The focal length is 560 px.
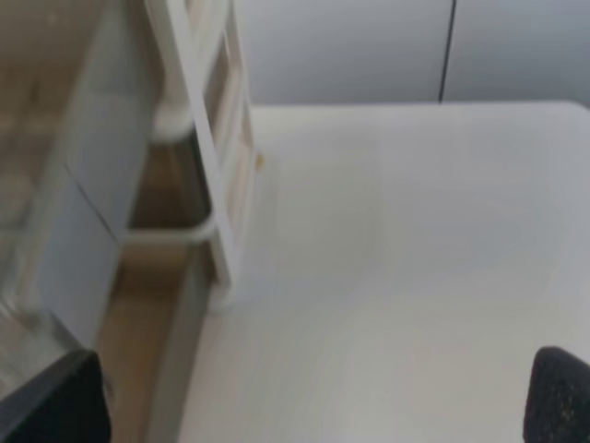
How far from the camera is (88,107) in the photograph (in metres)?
0.241

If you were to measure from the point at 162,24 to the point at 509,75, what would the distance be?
54.5cm

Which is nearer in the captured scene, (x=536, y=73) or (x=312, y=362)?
(x=312, y=362)

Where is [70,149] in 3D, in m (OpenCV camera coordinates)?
(-0.090, -0.029, 0.226)

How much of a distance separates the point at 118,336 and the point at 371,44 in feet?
1.518

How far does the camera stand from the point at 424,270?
1.604 feet

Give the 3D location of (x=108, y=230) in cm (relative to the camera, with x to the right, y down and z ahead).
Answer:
(-8.8, 0.3, 26.3)

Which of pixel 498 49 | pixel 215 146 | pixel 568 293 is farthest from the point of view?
pixel 498 49

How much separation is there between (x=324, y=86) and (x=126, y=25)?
0.493 meters

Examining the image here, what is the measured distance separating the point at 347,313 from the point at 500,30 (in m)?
0.423

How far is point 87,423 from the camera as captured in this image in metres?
0.106

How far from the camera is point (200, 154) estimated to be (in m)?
0.361

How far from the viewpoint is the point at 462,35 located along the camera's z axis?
685 millimetres

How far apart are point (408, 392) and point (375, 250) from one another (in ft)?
0.434

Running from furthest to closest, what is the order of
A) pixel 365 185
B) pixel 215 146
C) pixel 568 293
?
pixel 365 185 > pixel 568 293 > pixel 215 146

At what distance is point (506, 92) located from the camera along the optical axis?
737mm

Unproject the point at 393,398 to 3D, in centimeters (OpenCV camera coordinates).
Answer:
(7.1, 12.9, 41.6)

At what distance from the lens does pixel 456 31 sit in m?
0.682

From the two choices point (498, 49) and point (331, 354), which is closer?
point (331, 354)

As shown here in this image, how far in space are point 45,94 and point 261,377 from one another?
24.7 cm

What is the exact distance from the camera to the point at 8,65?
1.138ft

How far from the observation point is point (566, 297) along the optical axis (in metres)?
0.469

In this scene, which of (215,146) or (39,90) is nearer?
(39,90)
